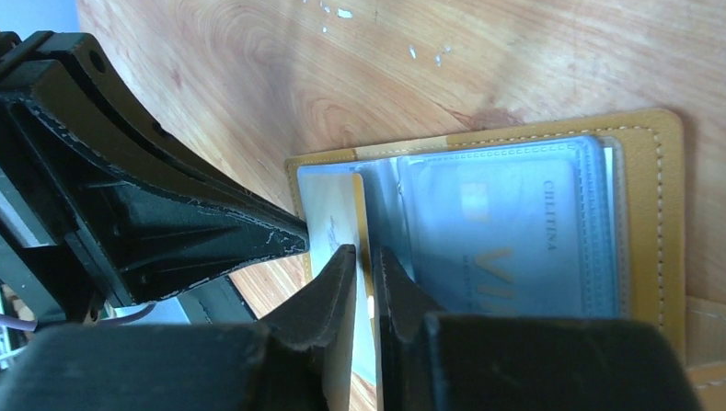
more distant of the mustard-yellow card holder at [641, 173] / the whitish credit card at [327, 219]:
The whitish credit card.
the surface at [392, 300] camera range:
9.0 centimeters.
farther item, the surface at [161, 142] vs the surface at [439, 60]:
The surface at [161, 142].
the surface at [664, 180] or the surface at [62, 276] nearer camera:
The surface at [664, 180].
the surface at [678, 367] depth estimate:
3.3 centimeters.
